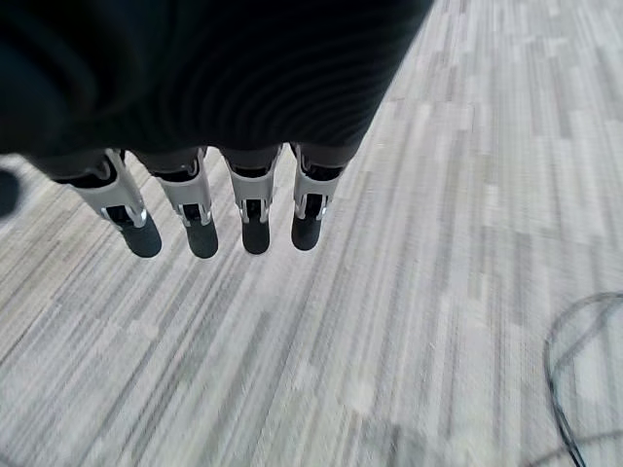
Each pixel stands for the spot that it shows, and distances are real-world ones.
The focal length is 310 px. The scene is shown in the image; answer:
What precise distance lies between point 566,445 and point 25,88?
0.300m

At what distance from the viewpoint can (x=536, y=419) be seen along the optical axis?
203mm

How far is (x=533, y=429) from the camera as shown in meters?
0.200

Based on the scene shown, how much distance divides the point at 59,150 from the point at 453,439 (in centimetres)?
25.1

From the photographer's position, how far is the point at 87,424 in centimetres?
23.3

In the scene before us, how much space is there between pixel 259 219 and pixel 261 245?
0.023 meters

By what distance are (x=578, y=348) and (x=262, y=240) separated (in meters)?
0.247

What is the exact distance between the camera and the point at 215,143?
6.6cm

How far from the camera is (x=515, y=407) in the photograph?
208 mm

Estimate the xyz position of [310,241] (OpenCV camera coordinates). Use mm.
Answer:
(7, -3, 154)

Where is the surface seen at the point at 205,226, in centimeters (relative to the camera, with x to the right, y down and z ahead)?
(-4.2, -1.0, 14.0)

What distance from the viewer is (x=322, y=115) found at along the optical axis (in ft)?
0.202

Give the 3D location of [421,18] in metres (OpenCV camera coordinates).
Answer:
(0.021, -0.039, 0.052)

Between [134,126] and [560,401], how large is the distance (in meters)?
0.287

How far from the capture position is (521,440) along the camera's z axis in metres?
0.198

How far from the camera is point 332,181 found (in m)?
0.109

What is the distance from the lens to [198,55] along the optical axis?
0.152 feet

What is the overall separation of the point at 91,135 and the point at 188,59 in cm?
2.6
